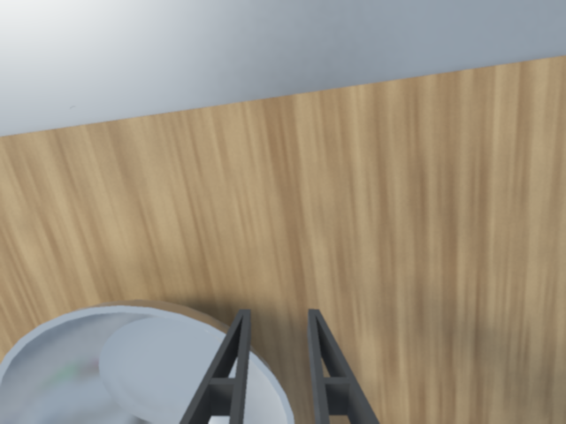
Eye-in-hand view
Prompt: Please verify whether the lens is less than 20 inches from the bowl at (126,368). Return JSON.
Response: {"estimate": true}

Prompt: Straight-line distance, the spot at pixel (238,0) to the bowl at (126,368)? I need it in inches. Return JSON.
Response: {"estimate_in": 7.3}

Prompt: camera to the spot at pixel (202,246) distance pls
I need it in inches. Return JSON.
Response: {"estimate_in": 7.7}

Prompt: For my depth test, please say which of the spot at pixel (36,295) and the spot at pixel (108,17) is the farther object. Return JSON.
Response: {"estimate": "spot at pixel (36,295)"}

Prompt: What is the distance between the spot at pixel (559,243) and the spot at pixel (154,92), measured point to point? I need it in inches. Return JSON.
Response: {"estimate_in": 7.5}

